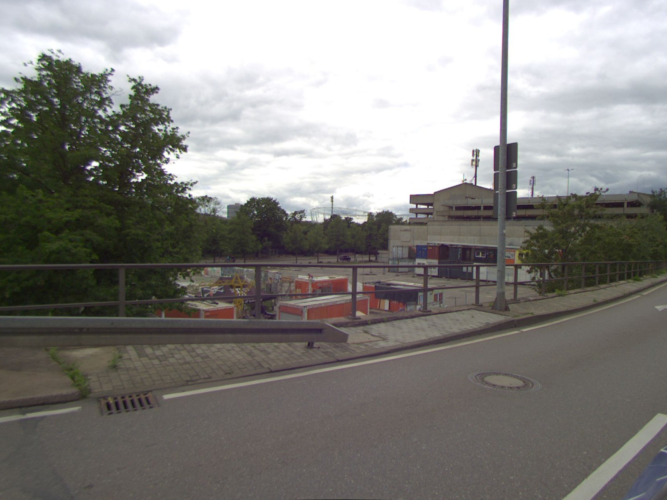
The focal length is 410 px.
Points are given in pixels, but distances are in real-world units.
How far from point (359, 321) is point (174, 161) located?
13433 millimetres

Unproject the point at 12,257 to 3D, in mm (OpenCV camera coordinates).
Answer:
(-9862, 219, 12920)

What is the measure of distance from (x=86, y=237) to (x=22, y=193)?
208 centimetres

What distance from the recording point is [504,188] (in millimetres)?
9572

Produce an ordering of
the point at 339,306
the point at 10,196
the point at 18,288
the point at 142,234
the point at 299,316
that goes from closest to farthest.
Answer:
1. the point at 18,288
2. the point at 142,234
3. the point at 10,196
4. the point at 299,316
5. the point at 339,306

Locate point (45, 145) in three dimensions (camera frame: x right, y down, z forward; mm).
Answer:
(-10210, -3563, 14857)

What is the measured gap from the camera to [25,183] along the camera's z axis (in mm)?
14665

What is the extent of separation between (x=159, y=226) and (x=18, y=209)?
4.11 m

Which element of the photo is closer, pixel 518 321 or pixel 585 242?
pixel 518 321

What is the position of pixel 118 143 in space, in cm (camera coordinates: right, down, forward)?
(-907, -433, 1757)

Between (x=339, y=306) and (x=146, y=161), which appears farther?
(x=339, y=306)

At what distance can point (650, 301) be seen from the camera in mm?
13774

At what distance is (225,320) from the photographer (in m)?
25.7

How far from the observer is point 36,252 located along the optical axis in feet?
44.0

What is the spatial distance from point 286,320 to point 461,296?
32.9 meters

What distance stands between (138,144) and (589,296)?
16.6 meters

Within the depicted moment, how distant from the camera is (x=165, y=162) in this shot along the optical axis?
18.0 m

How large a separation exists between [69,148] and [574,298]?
19270mm

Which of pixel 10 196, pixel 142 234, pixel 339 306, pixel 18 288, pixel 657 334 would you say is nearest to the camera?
pixel 657 334

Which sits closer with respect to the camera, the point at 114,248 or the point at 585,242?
the point at 114,248

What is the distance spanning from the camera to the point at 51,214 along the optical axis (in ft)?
41.6

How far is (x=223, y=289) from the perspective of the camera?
84.2 feet

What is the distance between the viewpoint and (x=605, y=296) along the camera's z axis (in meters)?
13.8
